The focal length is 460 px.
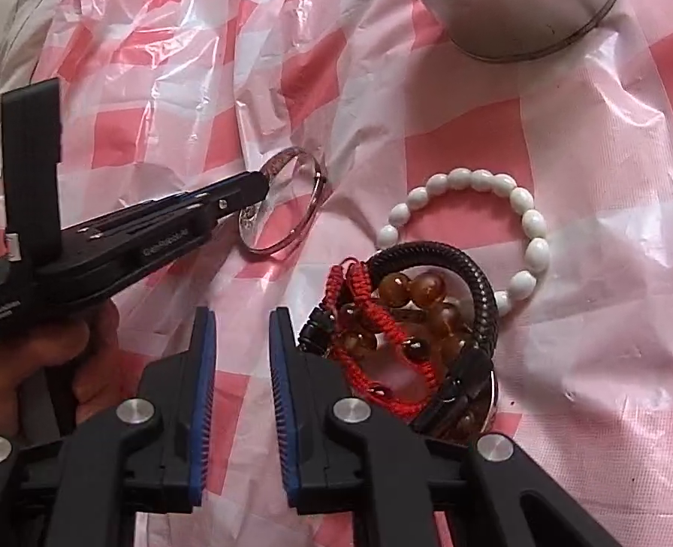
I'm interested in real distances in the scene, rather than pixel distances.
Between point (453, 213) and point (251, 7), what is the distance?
30.3 cm

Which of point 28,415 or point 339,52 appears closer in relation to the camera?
point 28,415

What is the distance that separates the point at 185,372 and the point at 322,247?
0.411 feet

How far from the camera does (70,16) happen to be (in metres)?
0.362

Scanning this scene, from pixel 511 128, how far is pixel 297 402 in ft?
0.408

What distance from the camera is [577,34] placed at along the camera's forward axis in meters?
0.142

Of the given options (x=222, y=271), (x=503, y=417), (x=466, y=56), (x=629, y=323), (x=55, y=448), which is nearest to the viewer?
(x=55, y=448)

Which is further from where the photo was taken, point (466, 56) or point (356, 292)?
point (466, 56)

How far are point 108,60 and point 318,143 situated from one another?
262 mm

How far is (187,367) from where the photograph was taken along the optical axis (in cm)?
9.6

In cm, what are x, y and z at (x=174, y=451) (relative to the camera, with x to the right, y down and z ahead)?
(-2.6, 3.2, 7.2)

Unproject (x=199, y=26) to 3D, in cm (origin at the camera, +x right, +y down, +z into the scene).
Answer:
(-12.7, -23.9, 38.9)

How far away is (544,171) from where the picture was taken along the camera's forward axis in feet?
0.459

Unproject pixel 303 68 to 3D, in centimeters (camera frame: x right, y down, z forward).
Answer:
(-1.9, -13.4, 28.3)

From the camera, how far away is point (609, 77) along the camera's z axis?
0.128 metres

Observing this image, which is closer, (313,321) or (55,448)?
(55,448)

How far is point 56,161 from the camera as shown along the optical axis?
0.543 ft

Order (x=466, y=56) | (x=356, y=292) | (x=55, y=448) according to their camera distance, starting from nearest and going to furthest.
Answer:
1. (x=55, y=448)
2. (x=356, y=292)
3. (x=466, y=56)

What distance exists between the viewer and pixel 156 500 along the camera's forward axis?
0.214ft

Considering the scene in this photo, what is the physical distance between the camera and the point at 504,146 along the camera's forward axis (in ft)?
0.511

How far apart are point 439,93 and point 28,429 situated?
260mm

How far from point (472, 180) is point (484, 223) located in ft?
0.055

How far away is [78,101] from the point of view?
358 millimetres
